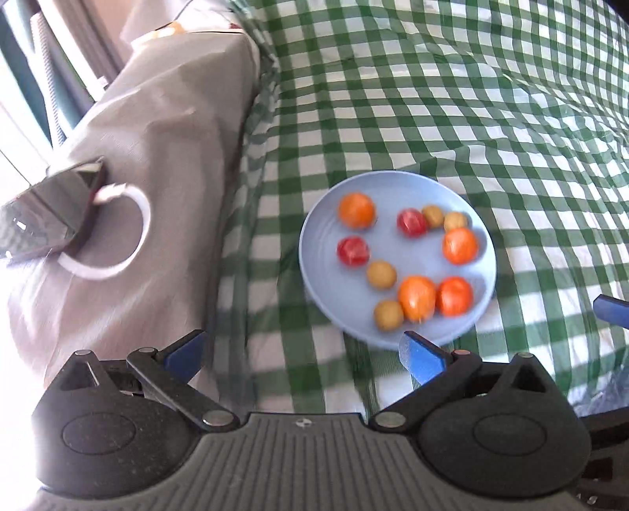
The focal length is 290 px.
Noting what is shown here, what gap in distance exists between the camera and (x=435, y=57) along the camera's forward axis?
41.0 centimetres

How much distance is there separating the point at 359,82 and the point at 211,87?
284mm

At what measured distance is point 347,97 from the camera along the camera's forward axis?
42.8 centimetres

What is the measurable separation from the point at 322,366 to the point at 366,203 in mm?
160

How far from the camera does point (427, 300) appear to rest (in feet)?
0.757

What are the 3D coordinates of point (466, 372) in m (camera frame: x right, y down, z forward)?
(0.050, 0.035, 0.077)

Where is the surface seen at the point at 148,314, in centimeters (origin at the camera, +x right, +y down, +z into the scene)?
(-9.8, 3.3, 16.2)

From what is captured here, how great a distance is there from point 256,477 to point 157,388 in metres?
0.042

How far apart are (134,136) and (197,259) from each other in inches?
4.89

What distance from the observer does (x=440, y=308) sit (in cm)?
23.7

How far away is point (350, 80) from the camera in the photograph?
17.49 inches

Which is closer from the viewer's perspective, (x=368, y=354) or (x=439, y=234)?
(x=368, y=354)

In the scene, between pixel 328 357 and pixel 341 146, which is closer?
pixel 328 357

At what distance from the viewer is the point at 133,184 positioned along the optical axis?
0.187 metres

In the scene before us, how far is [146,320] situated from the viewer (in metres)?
0.160

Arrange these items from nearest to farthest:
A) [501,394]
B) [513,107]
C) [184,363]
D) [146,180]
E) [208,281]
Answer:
[501,394]
[184,363]
[146,180]
[208,281]
[513,107]

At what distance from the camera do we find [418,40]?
395mm

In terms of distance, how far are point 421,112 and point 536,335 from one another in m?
0.361

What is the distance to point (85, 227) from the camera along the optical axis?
14.5 cm

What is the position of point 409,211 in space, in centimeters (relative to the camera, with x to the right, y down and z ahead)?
(10.3, -5.0, 27.7)

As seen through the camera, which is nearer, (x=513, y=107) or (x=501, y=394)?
(x=501, y=394)

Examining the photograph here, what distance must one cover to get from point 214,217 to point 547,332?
14.12 inches

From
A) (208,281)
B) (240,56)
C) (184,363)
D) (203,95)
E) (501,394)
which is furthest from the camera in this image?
(240,56)
